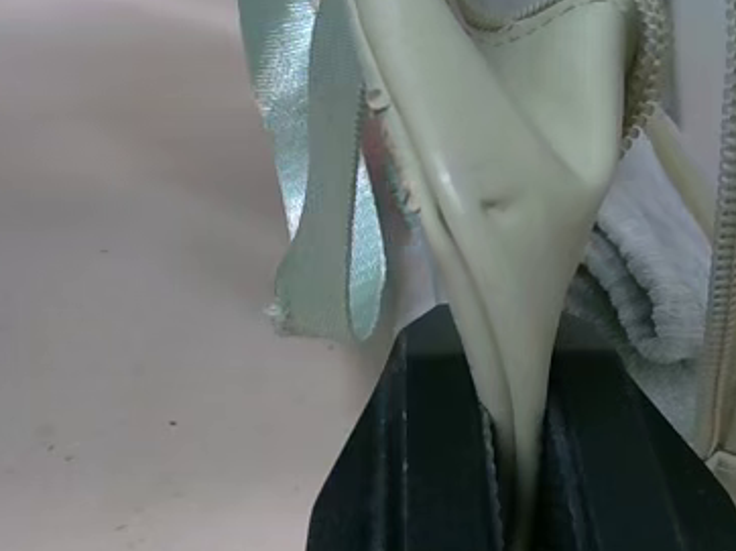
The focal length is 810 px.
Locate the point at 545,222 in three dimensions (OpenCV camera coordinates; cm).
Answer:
(1.5, -0.4, 6.7)

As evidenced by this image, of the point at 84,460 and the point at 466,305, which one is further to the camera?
the point at 84,460

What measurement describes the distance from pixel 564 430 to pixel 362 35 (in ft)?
0.138

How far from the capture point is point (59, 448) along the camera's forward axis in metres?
0.204

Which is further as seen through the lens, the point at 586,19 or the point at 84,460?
the point at 84,460

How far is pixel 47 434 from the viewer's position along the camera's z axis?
0.676ft

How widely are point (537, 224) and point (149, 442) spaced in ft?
0.524

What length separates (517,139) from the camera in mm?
70

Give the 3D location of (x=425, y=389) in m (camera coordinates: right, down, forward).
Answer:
(0.005, 0.010, 0.067)

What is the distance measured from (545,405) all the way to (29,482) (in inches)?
6.55

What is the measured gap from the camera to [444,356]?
0.234ft

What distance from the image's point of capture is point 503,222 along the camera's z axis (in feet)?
0.219

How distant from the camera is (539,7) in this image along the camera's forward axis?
88 mm

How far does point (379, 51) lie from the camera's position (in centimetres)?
7.6

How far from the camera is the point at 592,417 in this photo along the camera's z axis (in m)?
0.066

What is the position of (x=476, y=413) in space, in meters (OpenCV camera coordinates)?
(0.009, 0.011, 0.065)

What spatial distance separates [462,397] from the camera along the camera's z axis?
0.219 feet

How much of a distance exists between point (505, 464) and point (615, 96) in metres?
0.035
